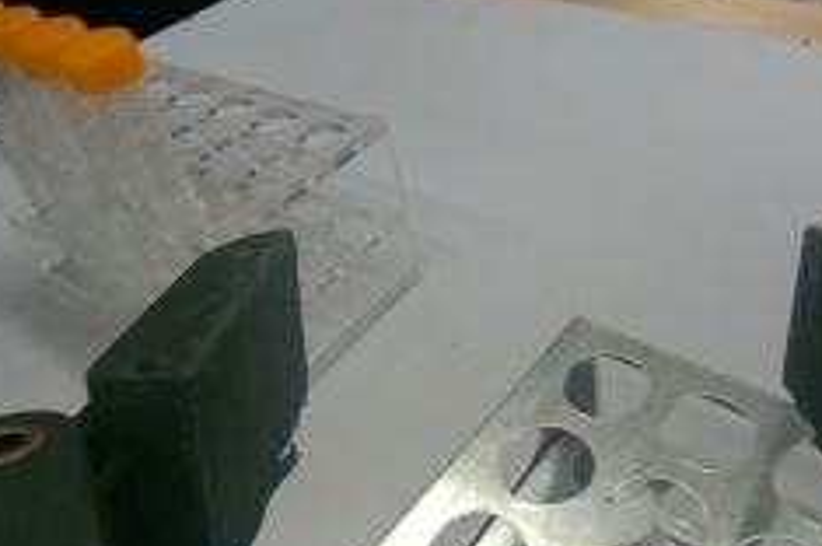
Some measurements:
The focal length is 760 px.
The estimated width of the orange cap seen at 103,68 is 2.1 centimeters.
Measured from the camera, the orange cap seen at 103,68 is 20.6 centimeters away.
